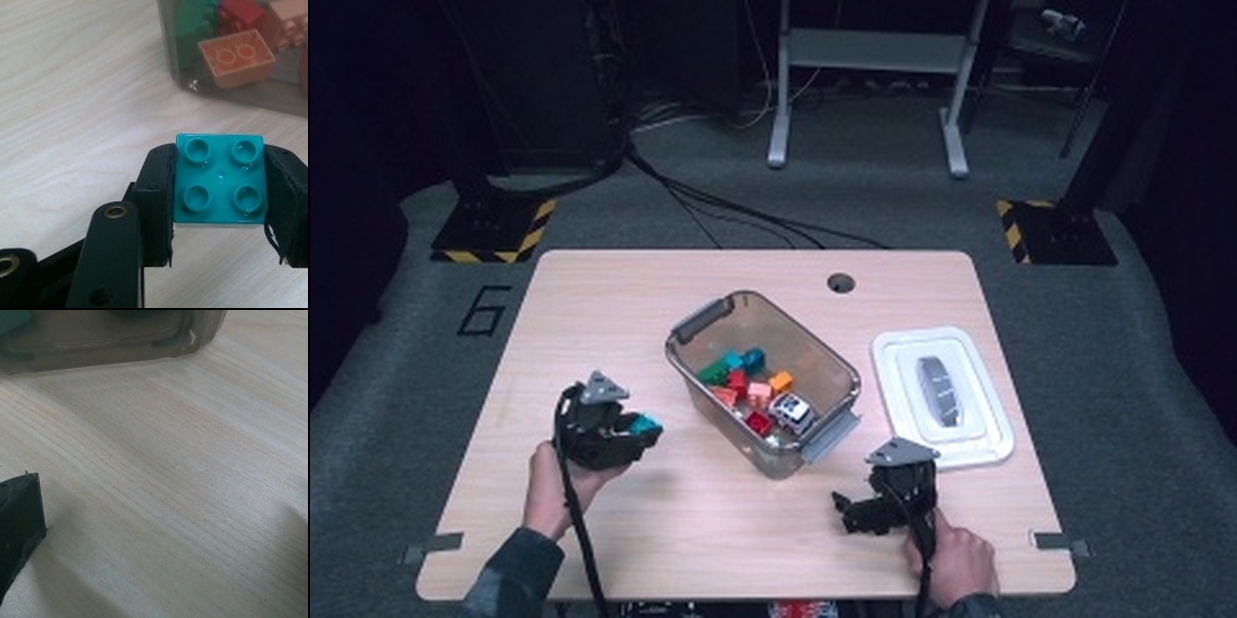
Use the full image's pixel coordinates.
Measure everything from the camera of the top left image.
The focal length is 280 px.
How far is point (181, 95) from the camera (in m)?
0.215
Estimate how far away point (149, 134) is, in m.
0.200
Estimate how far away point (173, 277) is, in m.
0.162
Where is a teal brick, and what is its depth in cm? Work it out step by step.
Location: (218, 181)
Edge pixels: (220, 135), (220, 225)
Size in the image = 225 - 135 = 90 px
True size ≈ 3.3 cm
Depth = focal length · true size / size in the image = 280 · 3.3 / 90 = 10.3 cm
